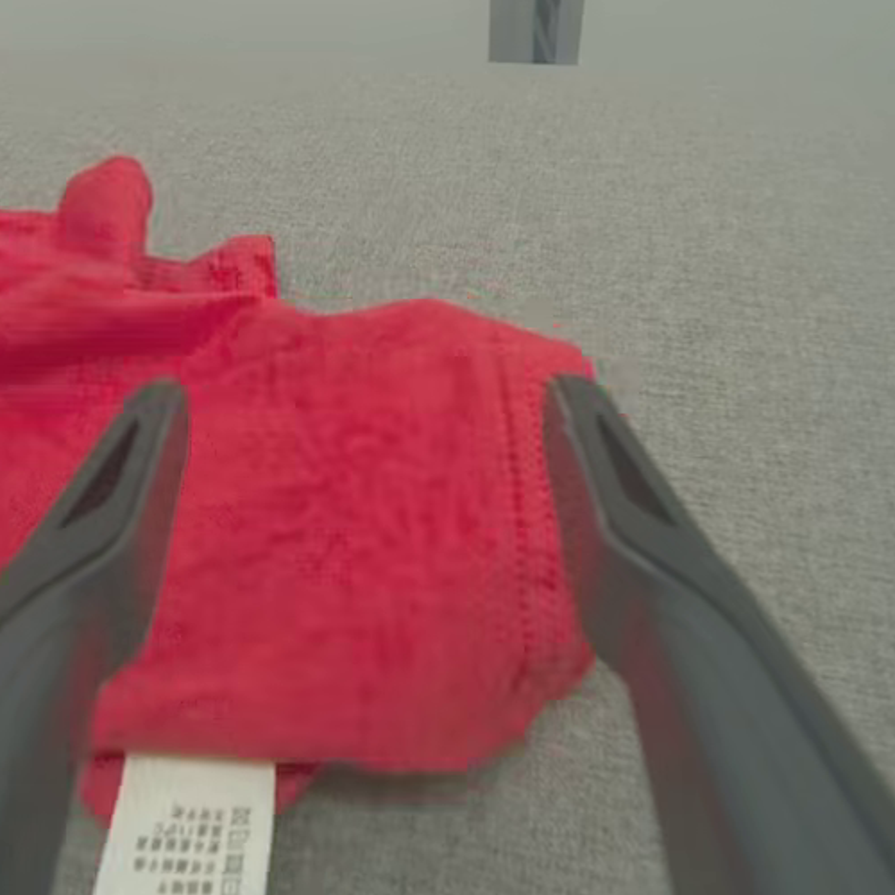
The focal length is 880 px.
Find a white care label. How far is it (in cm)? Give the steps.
Location: (188, 840)
Endpoints: (112, 826), (269, 836)
Apparent size = sqrt((269 - 112)**2 + (836 - 826)**2) = 157 px
Real size ~ 2.5 cm
Distance from the camera = focal length * real size / apparent size = 880 * 2.5 / 157 = 14.0 cm
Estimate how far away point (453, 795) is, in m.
0.140
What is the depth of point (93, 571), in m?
0.077
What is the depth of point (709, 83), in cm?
34.6
